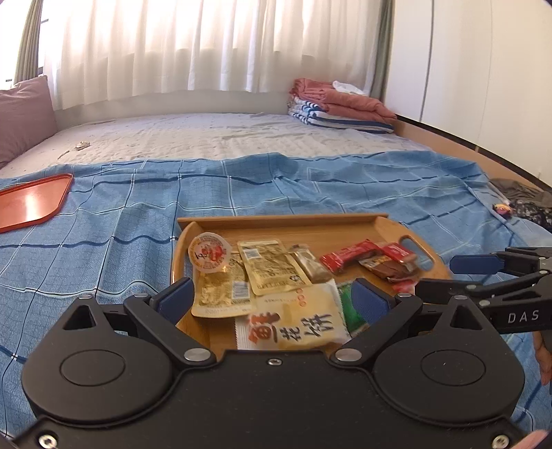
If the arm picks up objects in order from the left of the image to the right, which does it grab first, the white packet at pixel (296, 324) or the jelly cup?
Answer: the jelly cup
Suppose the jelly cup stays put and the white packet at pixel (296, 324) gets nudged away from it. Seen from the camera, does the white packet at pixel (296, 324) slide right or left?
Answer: right
